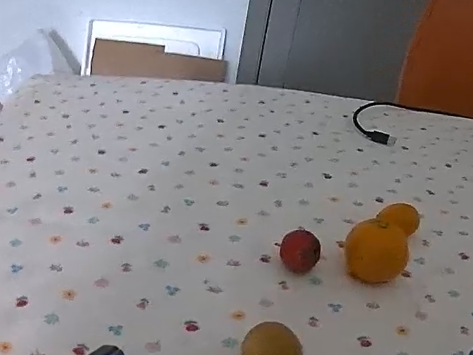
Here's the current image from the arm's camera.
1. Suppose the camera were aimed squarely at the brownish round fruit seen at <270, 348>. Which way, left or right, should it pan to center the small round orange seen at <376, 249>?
Right
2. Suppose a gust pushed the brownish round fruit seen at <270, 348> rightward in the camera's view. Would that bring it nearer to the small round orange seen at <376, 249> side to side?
Yes
